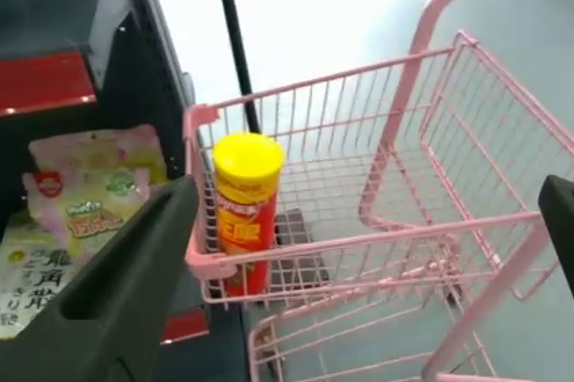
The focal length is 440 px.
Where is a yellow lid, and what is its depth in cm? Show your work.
Location: (247, 152)
Opposite edges: (213, 157), (284, 157)
Span in pixels = 284 - 213 = 71 px
Physical span ~ 6.7 cm
Depth = focal length * physical span / span in pixels = 440 * 6.7 / 71 = 41.5 cm
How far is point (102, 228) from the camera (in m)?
0.619
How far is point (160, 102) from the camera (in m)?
0.687
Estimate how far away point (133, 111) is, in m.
0.681
